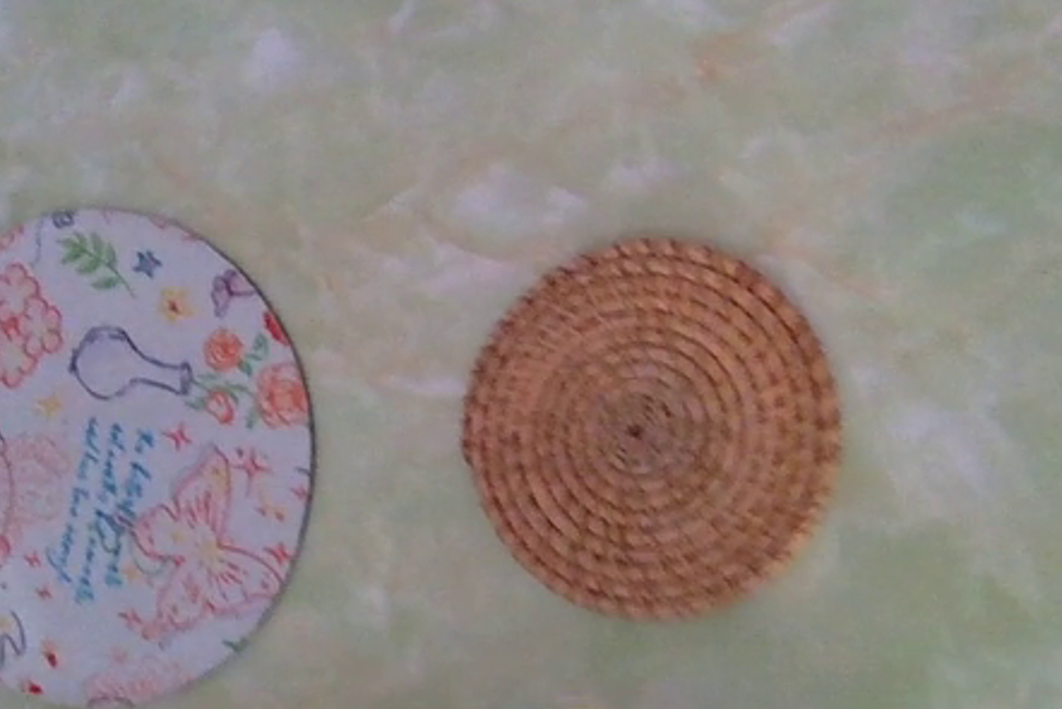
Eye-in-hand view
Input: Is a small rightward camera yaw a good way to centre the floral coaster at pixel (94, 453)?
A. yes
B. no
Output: B
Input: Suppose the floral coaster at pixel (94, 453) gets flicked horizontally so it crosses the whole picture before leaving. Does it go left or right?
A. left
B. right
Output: B
